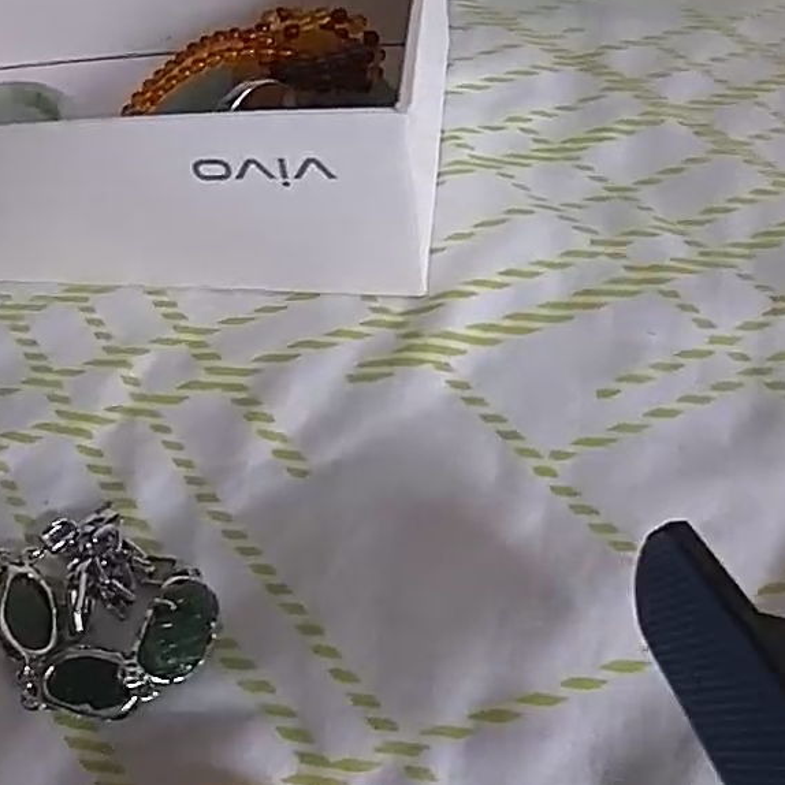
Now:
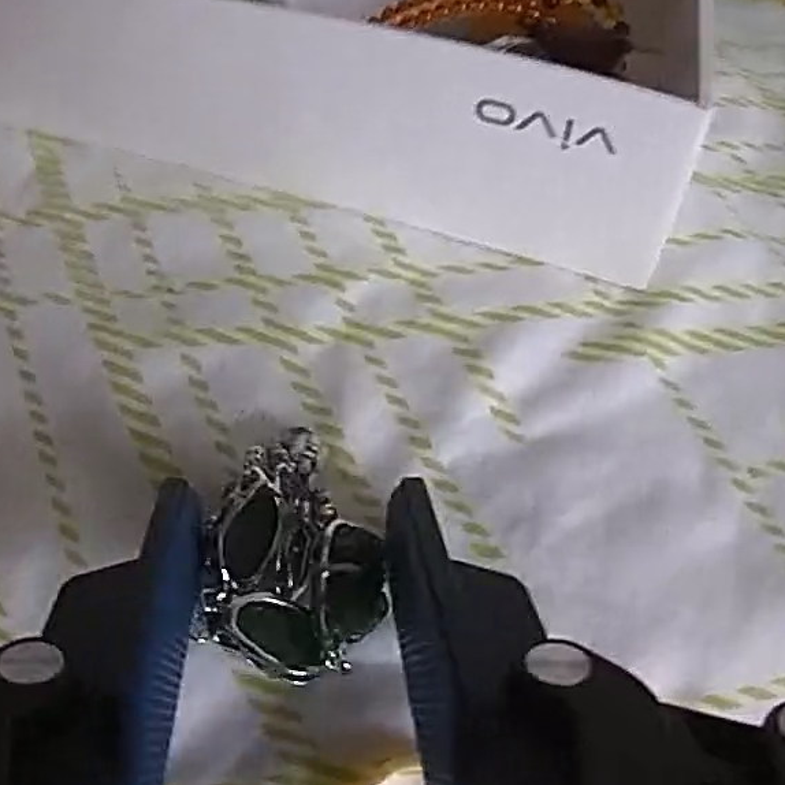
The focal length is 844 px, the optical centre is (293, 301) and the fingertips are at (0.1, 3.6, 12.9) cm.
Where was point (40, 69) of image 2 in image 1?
out of view
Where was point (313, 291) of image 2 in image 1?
[102, 375]
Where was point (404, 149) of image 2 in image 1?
[153, 223]
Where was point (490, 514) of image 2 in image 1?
[278, 552]
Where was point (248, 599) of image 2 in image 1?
[57, 663]
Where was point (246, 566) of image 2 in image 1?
[35, 636]
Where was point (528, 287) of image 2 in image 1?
[305, 322]
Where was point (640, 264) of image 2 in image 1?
[412, 271]
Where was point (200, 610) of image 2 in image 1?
[22, 685]
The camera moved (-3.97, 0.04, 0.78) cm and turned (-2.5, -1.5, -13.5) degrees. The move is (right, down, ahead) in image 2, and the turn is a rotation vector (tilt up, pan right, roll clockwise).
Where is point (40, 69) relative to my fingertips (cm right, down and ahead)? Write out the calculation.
Match in image 1: out of view, so can't triangulate
Depth ≈ 18.2 cm
Right of the camera ≈ -5.8 cm
Down from the camera ≈ -5.3 cm
From the fingertips = (right, down, depth) - fingertips = (-5.8, -5.3, 18.2) - (0.1, 3.6, 12.9) = (-5.9, -8.9, 5.3) cm
Between the fingers? no
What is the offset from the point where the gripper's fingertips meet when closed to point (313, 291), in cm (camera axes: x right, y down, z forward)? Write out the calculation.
Match in image 1: (102, 375)
Lens distortion: small
Corrected for the turn = (102, 375) rotated by (2.5, 1.5, 13.5) degrees = (118, 294)
Disparity in x = 118 - 313 = -195 px
Pixels from centre = 118 - 293 = -175 px
Depth = (focal length × move right - pixels from centre × move ahead) / disparity = (844 × (-3.97) - (-175) × 0.78) / (-195) = (-3350.68 - (-136.5)) / (-195) = -3214.18 / (-195) = 16.5 cm
Right of the camera = (x - centre x) × depth / focal length = (313 - 293) × 16.5 / 844 = 0.4 cm
Down from the camera = (y - centre y) × depth / focal length = (291 - 301) × 16.5 / 844 = -0.2 cm
From the fingertips = (right, down, depth) - fingertips = (0.4, -0.2, 16.5) - (0.1, 3.6, 12.9) = (0.3, -3.8, 3.6) cm
Between the fingers? no
